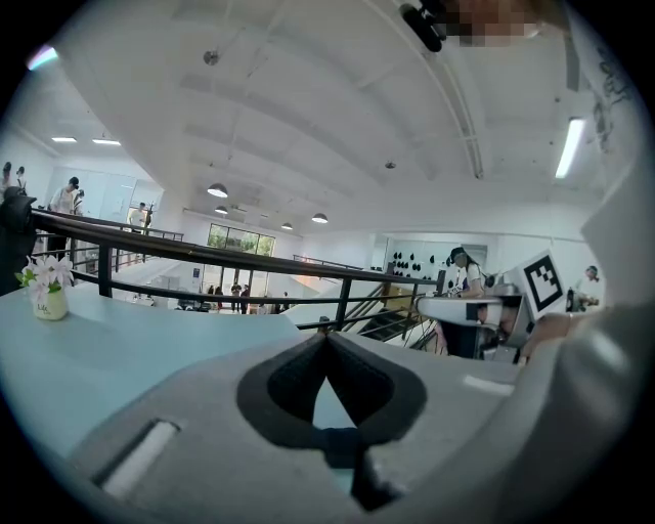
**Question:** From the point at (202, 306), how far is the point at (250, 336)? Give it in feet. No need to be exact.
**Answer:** 22 ft.

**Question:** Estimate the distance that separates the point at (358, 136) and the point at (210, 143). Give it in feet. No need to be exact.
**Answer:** 12 ft.

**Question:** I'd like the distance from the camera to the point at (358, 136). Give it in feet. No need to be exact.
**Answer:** 9 ft.

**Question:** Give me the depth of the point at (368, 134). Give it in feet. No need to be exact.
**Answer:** 9 ft.

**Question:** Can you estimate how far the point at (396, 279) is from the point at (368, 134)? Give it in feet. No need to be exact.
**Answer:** 10 ft.

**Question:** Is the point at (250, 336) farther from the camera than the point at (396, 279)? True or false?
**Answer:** False.

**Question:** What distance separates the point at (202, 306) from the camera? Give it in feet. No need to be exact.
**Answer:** 16 ft.

